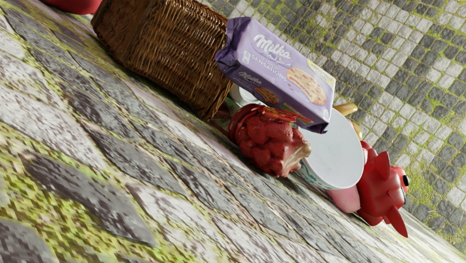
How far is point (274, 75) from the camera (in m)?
0.745
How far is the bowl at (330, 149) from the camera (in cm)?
85.5
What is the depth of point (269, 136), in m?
0.695
